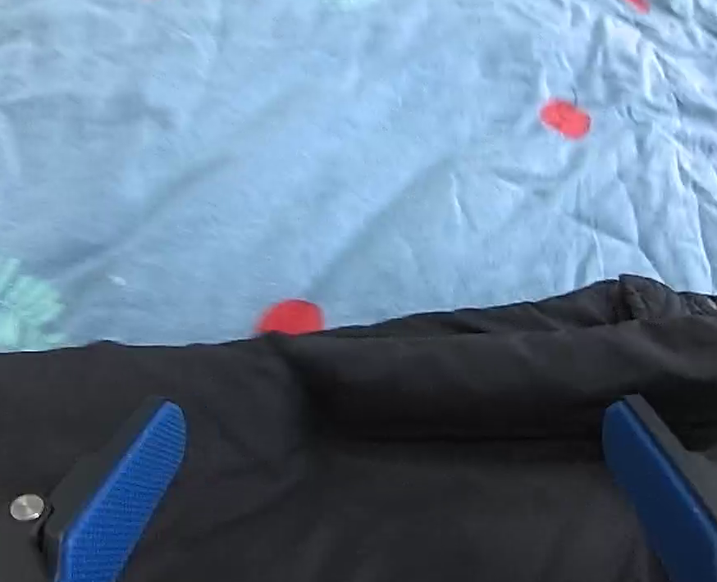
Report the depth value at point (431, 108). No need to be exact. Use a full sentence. The picture puts point (431, 108) at a depth of 339 millimetres.
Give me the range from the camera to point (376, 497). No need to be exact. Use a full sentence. In this image, the depth of point (376, 497) is roughly 191 millimetres.
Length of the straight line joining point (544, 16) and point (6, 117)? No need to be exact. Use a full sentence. The vector from point (544, 16) to point (6, 117) has a length of 489 millimetres.
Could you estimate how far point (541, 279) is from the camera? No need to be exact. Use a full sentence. The distance between the lens and point (541, 279) is 282 millimetres.
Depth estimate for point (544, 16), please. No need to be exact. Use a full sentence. The camera sees point (544, 16) at a depth of 404 millimetres.
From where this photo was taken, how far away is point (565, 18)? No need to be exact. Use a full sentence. Relative to the camera, point (565, 18) sits at a depth of 408 millimetres.
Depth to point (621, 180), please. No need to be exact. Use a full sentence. The range from the camera to point (621, 180) is 322 millimetres.
